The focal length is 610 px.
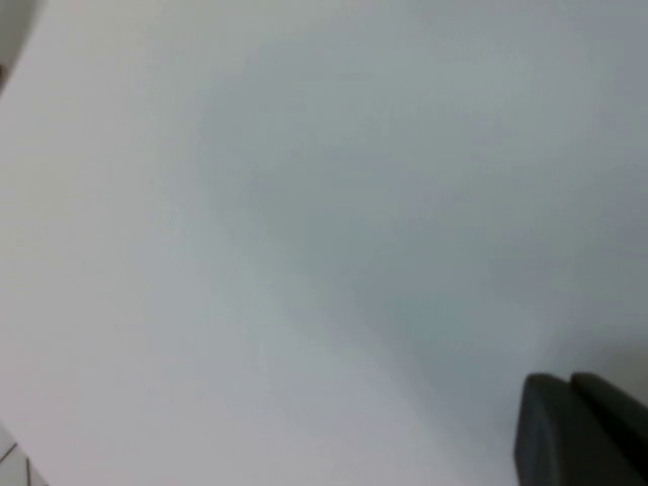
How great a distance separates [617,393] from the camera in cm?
10.6

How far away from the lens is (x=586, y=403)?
0.103m

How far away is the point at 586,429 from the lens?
0.094m

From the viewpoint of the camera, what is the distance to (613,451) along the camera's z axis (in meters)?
0.088

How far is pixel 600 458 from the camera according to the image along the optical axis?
3.41 inches

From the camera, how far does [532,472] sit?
0.109 m

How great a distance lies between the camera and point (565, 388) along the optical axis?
10.9 centimetres

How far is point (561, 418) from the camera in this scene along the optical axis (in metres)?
0.097
